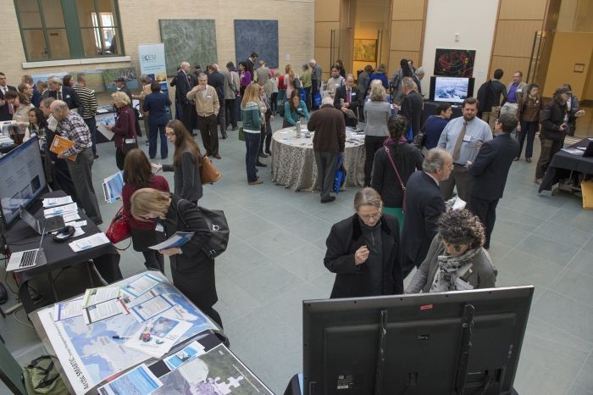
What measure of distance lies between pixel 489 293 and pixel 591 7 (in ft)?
36.1

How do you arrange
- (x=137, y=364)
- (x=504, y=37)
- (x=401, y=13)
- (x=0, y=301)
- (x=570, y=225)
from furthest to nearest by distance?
(x=401, y=13)
(x=504, y=37)
(x=570, y=225)
(x=0, y=301)
(x=137, y=364)

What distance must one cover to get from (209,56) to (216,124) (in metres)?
4.80

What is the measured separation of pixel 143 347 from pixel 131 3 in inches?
409

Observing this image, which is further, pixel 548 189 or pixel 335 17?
pixel 335 17

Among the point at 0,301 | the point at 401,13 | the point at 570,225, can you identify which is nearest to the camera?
the point at 0,301

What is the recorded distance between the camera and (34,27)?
30.6ft

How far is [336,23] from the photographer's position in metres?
13.5

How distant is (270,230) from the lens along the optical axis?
527 cm

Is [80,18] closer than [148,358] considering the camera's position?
No

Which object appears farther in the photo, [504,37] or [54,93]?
[504,37]

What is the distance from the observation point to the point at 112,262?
3598mm

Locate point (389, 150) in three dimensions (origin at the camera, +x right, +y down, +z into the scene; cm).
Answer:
(90, -45, 402)

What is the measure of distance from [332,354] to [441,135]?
3975mm

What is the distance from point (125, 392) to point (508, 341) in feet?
5.68

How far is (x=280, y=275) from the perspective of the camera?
4305 millimetres

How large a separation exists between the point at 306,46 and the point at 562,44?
26.2 ft

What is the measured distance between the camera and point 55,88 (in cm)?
729

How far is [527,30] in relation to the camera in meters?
9.34

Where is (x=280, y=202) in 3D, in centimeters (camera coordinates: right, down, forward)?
(-23, 7, 617)

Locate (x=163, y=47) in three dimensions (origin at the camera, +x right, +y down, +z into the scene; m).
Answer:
(-3.48, -3.93, 10.94)

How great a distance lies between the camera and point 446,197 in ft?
17.0

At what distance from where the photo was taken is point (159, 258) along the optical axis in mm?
4090
